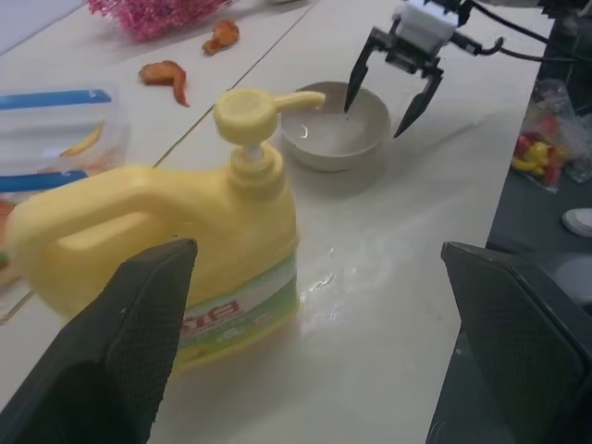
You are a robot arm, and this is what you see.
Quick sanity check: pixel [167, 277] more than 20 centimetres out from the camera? No
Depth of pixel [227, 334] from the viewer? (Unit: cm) 23.9 centimetres.
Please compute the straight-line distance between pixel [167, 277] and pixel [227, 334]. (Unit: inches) 6.8 inches or so.
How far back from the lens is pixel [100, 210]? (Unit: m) Its depth is about 0.136 metres.
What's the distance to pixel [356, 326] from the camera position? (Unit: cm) I'd say 33.2 centimetres.
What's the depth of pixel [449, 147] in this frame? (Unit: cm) I'd estimate 44.3 centimetres.
